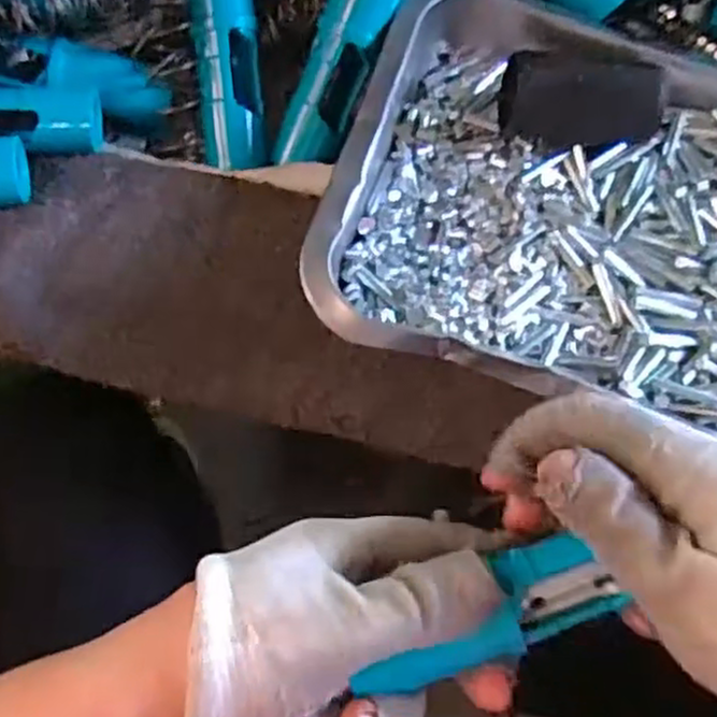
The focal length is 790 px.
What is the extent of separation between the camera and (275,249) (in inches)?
14.28

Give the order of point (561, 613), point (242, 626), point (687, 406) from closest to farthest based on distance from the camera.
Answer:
1. point (242, 626)
2. point (561, 613)
3. point (687, 406)

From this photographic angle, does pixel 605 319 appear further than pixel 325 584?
Yes

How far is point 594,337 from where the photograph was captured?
0.337 meters

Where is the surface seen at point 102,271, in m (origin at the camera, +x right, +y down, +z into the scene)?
(-0.110, -0.038, 0.332)

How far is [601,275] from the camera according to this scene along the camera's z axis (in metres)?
0.342

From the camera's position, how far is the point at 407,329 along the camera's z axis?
32.5cm

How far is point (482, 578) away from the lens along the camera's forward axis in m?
0.248

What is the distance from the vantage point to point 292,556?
257 millimetres

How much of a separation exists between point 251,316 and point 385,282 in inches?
2.76

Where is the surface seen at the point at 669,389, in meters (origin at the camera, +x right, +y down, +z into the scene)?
(0.121, 0.012, 0.325)

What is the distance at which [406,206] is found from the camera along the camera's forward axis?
0.341 meters

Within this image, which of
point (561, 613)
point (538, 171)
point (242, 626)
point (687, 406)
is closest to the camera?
point (242, 626)

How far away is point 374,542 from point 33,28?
273 millimetres

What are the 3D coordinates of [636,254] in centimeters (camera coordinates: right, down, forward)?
(11.5, -4.4, 34.5)

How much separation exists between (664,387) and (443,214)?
4.44 inches

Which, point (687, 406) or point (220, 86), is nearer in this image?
point (687, 406)

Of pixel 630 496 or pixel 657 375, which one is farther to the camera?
pixel 657 375

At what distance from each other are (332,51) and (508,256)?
124 millimetres

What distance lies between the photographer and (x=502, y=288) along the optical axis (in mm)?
336

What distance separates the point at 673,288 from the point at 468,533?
142 millimetres

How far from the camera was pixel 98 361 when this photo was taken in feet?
1.129

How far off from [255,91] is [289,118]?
0.78 inches
